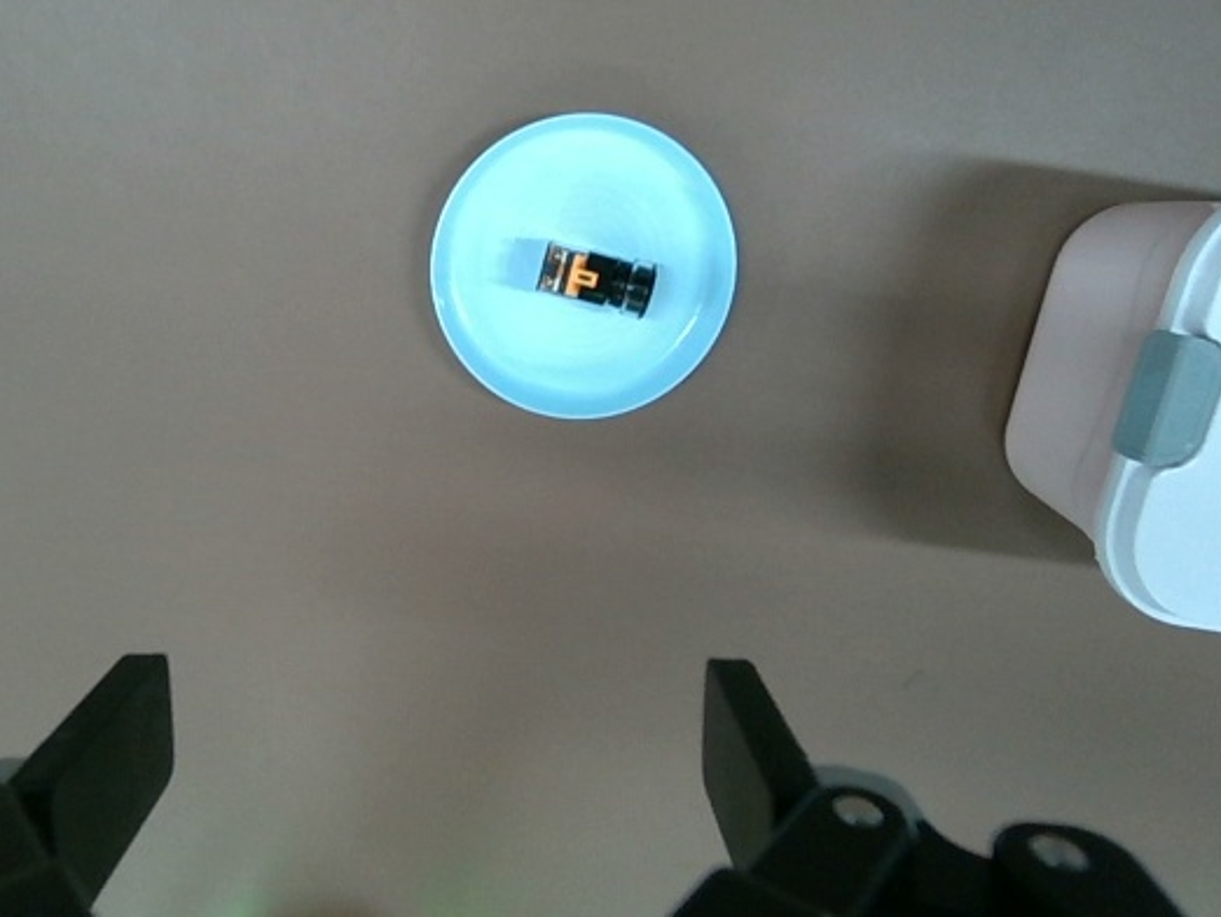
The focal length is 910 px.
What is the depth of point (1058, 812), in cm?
67.8
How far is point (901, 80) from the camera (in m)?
0.55
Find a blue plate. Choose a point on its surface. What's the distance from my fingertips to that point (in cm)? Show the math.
Where the fingertips would meet: pixel (437, 708), depth ≈ 16.4 cm
Blue plate: pixel (597, 181), depth ≈ 55.2 cm
Ahead = object depth - fingertip depth = 55.2 - 16.4 = 38.8 cm
Right of the fingertips ≈ 7.3 cm
Down from the fingertips ≈ -17.4 cm
Total distance = sqrt(ahead^2 + right^2 + down^2) = sqrt(38.8^2 + 7.3^2 + (-17.4)^2) = 43.1 cm
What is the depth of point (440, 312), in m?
0.55
